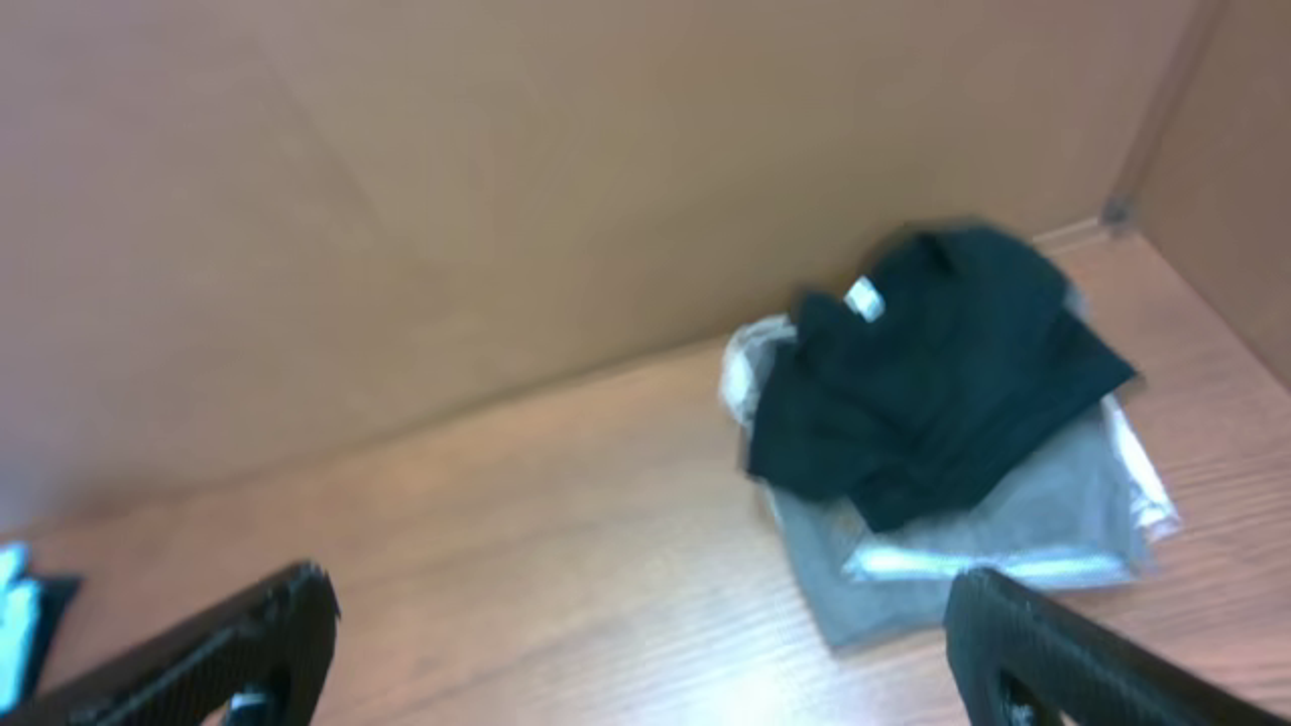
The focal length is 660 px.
Input: After a vertical flip (top swapped with bottom), which half of the image would the dark fabric near (912, 400) be in, left or right?
A: right B: left
Output: A: right
Input: To tow the dark fabric near (912, 400) further from the centre of the photo, which side of it should the rope be tied to, right or left?
A: right B: left
Output: A: right
Input: Pushing it away from the image centre, which direction does the grey garment near (1064, 503) go: left or right?
A: left B: right
Output: B: right
